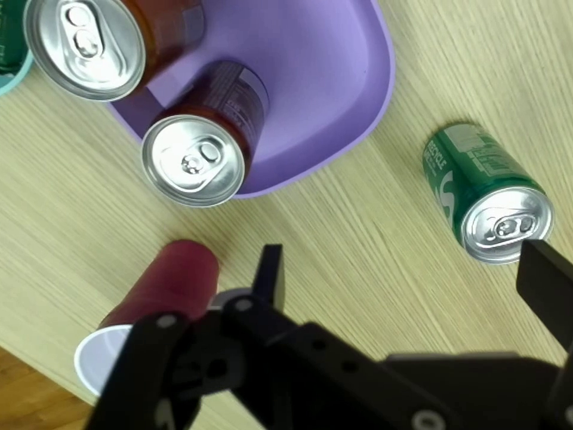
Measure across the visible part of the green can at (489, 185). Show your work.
Real size ~ 5.2 cm
Endpoints: (447, 219), (518, 164)
Size in the image = sqrt((518 - 447)**2 + (219 - 164)**2) = 90 px
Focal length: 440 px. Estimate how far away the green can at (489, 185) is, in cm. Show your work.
Distance from the camera = focal length * real size / size in the image = 440 * 5.2 / 90 = 25.4 cm
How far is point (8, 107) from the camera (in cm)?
32.5
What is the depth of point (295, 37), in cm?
29.6
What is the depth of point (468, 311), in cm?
43.0
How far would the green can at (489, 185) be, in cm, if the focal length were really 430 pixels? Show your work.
Distance from the camera = focal length * real size / size in the image = 430 * 5.2 / 90 = 24.8 cm
